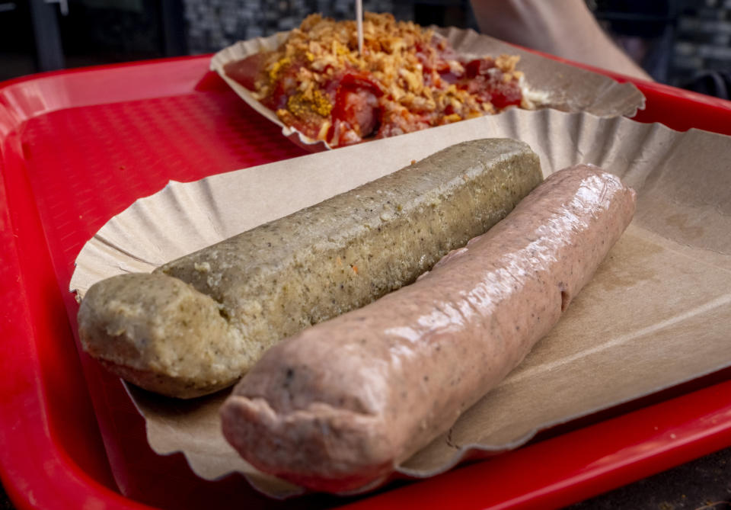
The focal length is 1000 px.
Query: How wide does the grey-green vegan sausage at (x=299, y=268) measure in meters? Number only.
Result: 0.029
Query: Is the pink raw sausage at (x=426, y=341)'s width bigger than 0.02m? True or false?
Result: True.
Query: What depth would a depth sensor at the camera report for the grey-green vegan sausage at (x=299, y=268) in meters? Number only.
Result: 0.269
